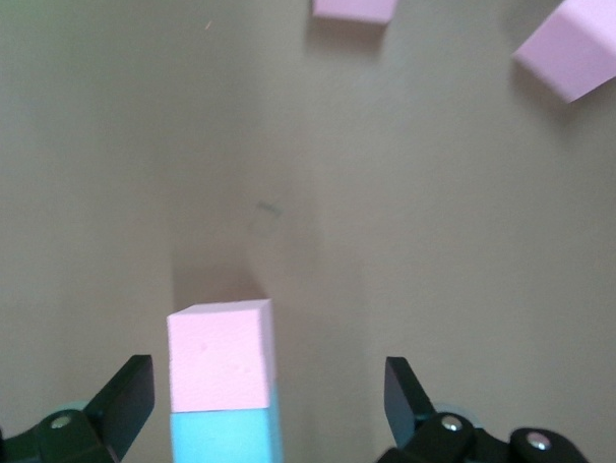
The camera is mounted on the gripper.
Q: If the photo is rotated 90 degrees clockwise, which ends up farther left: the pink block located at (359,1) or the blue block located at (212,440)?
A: the blue block
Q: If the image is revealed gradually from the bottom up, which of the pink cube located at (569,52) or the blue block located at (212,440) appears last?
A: the pink cube
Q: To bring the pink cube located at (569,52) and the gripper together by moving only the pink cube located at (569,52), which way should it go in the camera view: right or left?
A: left
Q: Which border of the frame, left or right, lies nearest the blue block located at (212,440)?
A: left
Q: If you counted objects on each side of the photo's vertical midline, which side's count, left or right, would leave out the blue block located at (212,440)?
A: right
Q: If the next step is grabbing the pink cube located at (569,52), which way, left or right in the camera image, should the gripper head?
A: right
